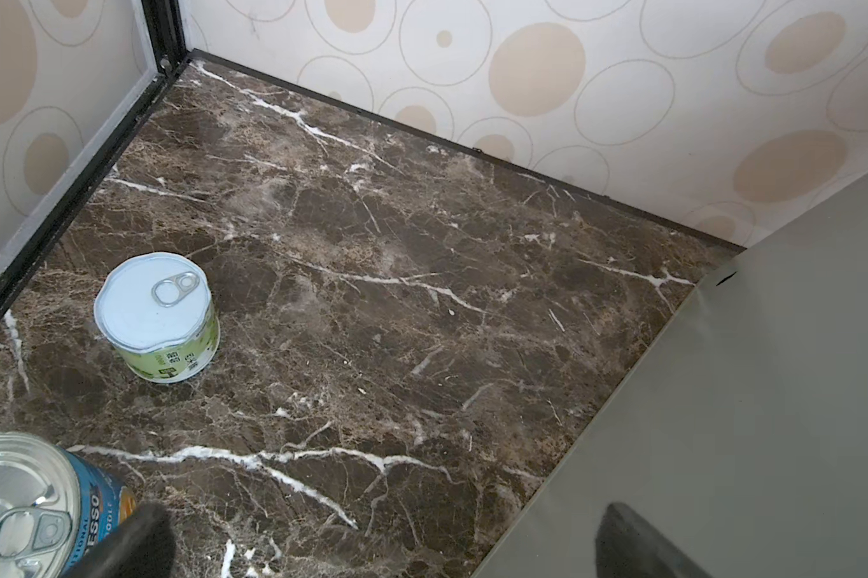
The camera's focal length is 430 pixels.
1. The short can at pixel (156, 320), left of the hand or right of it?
left
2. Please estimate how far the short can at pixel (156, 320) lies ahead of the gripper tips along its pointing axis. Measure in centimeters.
19.9cm
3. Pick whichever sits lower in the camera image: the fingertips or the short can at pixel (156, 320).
the fingertips
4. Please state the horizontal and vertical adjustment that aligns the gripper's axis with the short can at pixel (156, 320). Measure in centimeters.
left by 15.5cm, down by 6.6cm
